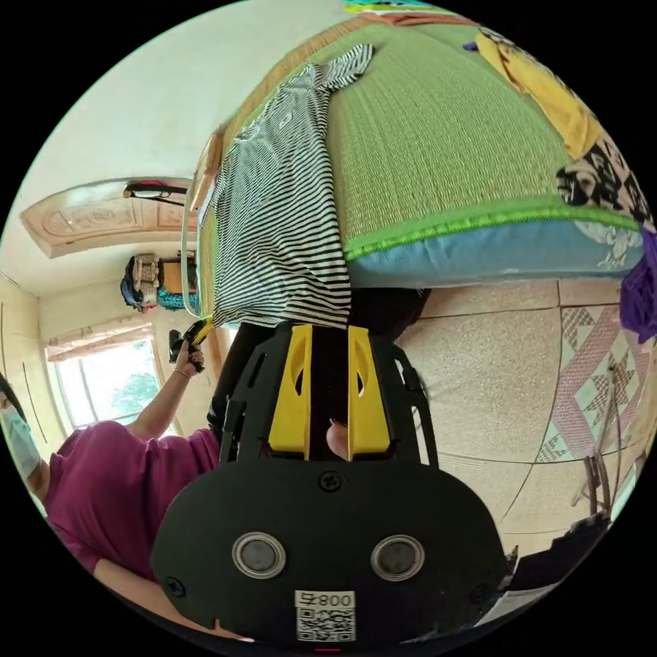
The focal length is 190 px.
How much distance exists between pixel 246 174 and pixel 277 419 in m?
0.629

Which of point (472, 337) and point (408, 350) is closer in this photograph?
point (472, 337)

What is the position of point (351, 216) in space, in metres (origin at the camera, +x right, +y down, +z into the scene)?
(0.029, -0.138, 0.204)

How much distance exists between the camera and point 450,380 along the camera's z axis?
1.926 ft

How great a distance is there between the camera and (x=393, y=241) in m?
0.175

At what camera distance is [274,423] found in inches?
2.58

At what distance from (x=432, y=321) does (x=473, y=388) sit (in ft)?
0.907

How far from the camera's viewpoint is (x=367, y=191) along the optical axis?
185 millimetres

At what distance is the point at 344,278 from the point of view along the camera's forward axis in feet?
0.732

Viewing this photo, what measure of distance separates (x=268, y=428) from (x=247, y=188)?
1.913ft

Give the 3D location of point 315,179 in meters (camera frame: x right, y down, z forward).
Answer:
(-0.016, -0.215, 0.220)

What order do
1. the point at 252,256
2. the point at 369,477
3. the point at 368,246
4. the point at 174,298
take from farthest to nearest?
1. the point at 174,298
2. the point at 252,256
3. the point at 368,246
4. the point at 369,477

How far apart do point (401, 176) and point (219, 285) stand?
0.592 meters

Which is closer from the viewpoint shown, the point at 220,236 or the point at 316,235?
the point at 316,235

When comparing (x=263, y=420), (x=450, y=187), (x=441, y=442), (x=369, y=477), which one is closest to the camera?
(x=369, y=477)

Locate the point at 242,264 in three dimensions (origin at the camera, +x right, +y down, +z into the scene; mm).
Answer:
(-202, -163, 416)

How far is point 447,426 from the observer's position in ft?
1.978

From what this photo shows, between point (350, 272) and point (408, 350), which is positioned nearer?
point (350, 272)

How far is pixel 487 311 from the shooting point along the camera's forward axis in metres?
0.467

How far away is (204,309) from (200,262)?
0.272 meters

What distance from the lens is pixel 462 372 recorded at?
552 millimetres

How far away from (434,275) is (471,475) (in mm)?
873

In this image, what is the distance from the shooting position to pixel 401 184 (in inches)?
6.20
